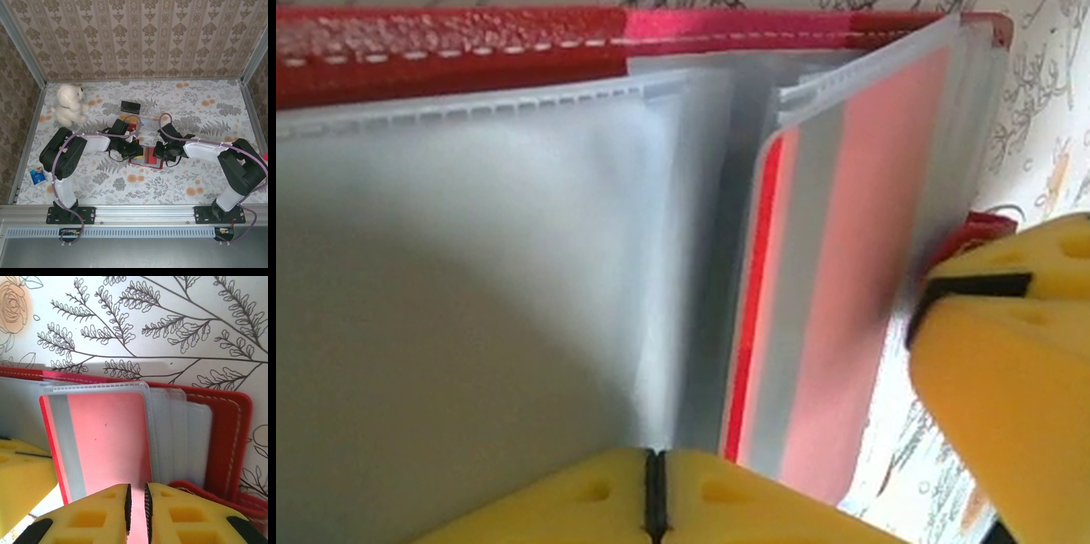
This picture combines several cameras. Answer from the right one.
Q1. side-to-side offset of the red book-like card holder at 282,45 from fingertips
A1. Looks like 2.5 cm left.

